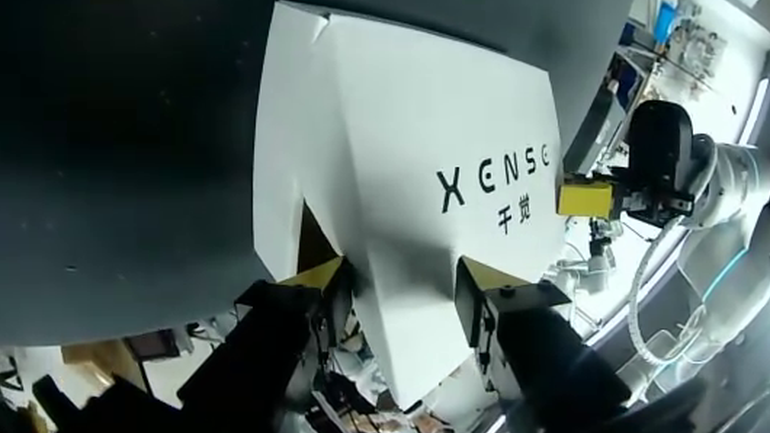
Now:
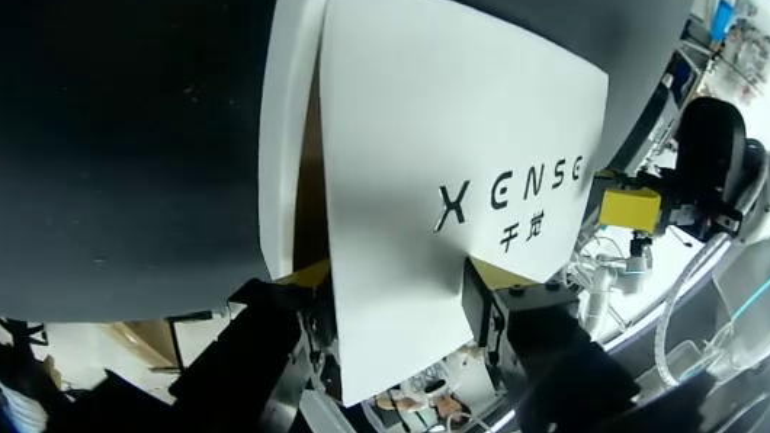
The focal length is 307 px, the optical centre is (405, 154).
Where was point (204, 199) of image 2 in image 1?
[184, 202]
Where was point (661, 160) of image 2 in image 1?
[613, 162]
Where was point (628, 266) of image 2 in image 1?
[590, 267]
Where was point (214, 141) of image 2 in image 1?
[197, 141]
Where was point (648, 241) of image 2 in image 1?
[607, 241]
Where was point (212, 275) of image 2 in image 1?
[190, 286]
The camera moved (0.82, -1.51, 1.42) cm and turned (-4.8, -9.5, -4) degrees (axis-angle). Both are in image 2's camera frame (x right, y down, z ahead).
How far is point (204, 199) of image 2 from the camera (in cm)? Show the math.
In image 1: (184, 202)
Lens distortion: too large to triangulate
Estimated depth ≈ 11.5 cm
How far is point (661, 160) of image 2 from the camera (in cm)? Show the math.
In image 1: (613, 162)
Lens distortion: too large to triangulate
Estimated depth ≈ 300.2 cm
